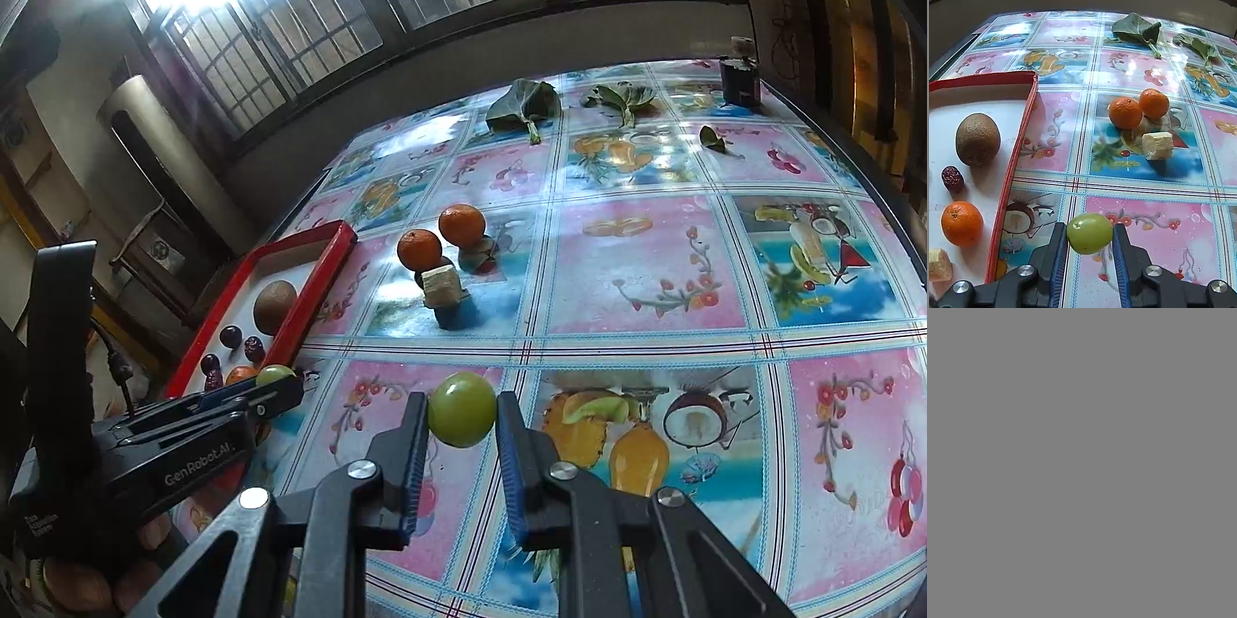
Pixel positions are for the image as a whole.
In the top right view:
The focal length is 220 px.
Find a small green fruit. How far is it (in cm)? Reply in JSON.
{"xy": [1089, 233], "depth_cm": 11.2}
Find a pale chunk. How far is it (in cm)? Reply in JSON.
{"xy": [1157, 145], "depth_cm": 20.1}
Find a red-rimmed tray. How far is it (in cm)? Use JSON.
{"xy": [1018, 139], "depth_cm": 19.0}
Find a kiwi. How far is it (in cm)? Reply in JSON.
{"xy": [977, 139], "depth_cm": 17.9}
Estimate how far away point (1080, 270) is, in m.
0.157
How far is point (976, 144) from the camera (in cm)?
17.9
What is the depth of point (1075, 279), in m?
0.153
